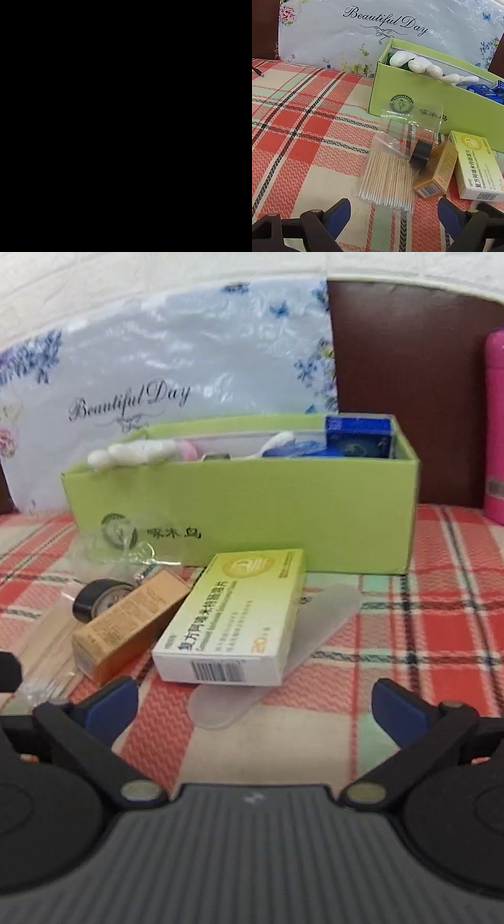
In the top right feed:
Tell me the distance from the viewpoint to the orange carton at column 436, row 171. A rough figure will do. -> 21 cm
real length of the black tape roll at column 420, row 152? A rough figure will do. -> 3 cm
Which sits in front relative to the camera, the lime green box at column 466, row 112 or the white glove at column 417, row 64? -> the white glove
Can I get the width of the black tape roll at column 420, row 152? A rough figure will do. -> 2 cm
